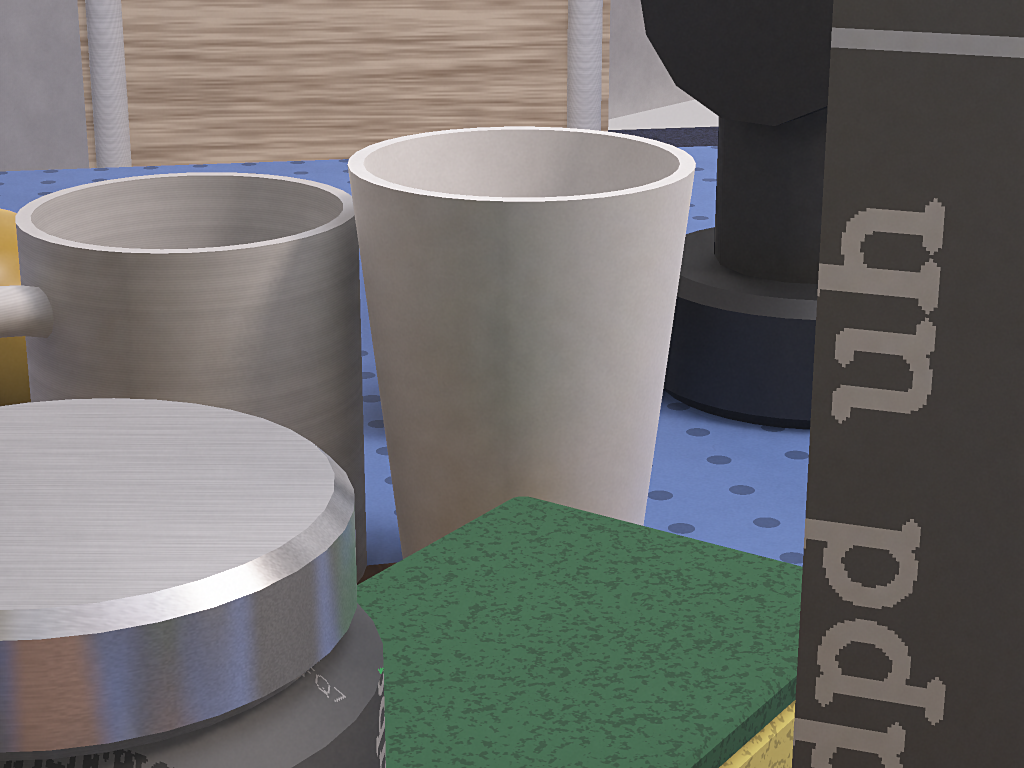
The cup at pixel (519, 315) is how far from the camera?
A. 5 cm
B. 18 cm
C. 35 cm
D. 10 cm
C.
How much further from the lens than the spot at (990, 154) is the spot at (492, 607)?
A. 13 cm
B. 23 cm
A.
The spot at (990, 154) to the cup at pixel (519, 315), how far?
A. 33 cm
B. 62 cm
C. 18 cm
C.
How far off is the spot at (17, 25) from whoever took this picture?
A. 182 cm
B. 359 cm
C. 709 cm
B.
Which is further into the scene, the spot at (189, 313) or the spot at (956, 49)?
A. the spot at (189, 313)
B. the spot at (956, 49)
A.
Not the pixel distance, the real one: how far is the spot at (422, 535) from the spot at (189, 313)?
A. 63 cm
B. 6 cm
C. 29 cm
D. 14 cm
B.
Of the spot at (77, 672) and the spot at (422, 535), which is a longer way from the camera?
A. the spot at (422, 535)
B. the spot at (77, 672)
A.
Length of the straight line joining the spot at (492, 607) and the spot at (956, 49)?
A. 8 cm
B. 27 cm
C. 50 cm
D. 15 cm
D.
